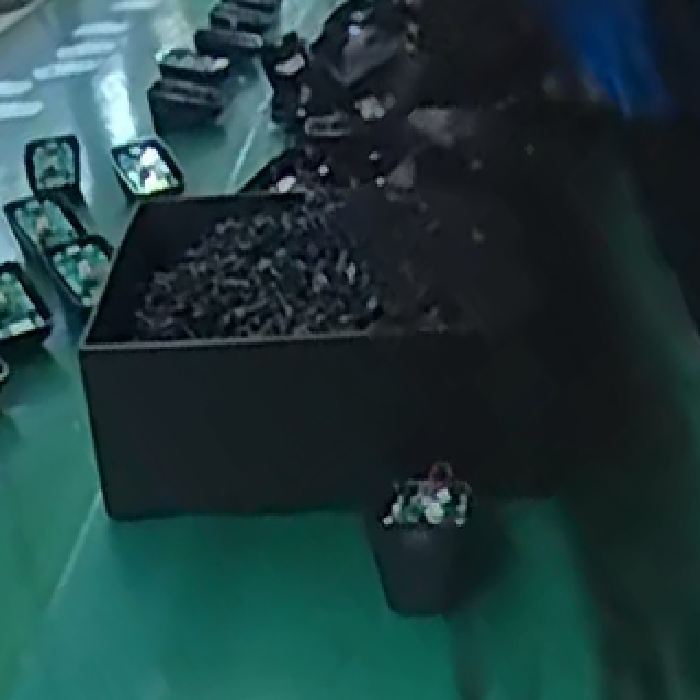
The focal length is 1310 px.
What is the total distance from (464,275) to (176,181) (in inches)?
17.25

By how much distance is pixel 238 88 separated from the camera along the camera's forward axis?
4.051ft

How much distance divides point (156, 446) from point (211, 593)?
0.222 feet

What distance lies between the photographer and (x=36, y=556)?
1.901ft

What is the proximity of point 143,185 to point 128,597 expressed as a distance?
1.573ft

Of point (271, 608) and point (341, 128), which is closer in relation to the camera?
point (271, 608)

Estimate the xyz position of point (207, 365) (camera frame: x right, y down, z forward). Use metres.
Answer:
(-0.061, 0.006, 0.556)

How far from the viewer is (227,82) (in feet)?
4.041

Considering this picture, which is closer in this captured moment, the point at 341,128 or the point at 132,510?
the point at 132,510

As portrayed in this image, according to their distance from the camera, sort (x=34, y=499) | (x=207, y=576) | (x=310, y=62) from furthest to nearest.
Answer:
(x=310, y=62) → (x=34, y=499) → (x=207, y=576)

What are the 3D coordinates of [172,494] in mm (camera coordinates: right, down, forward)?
(-78, 64, 574)

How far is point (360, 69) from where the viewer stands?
108.0 cm

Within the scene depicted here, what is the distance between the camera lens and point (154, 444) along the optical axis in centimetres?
56.0

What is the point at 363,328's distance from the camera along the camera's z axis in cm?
57.4

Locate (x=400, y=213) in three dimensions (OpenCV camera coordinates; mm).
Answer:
(24, -66, 641)

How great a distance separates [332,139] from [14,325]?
0.954ft

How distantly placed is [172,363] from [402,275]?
0.118 meters

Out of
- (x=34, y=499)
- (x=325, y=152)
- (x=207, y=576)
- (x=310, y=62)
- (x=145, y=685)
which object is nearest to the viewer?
(x=145, y=685)

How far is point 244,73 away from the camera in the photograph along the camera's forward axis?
4.150 feet

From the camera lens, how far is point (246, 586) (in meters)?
0.545

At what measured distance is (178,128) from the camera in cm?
115.3

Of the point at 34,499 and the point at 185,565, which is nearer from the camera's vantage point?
the point at 185,565

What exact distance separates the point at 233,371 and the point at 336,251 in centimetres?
9.7
